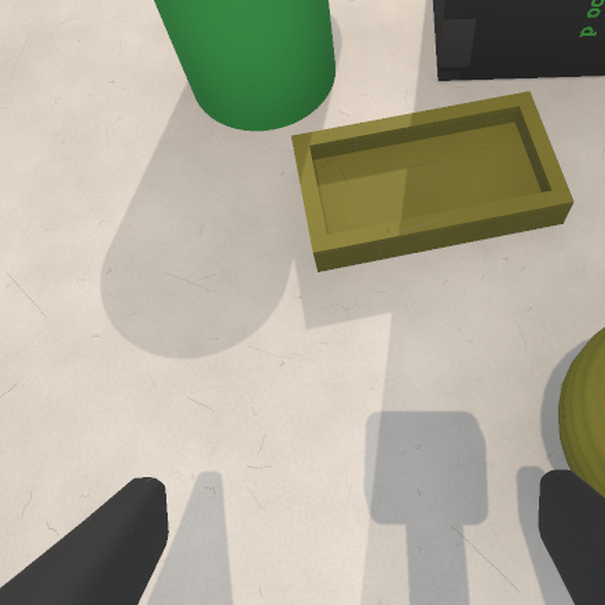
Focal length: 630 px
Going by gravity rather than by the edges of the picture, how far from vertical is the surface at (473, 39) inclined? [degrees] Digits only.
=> 0
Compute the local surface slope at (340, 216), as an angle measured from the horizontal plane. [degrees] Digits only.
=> 0
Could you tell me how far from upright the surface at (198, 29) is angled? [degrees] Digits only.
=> 0
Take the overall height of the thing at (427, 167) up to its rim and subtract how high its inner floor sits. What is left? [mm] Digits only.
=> 8
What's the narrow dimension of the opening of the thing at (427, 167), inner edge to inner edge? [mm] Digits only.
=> 34
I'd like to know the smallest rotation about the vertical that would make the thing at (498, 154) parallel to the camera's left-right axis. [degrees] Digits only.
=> 9
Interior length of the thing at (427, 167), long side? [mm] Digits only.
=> 71
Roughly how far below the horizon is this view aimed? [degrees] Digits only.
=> 65
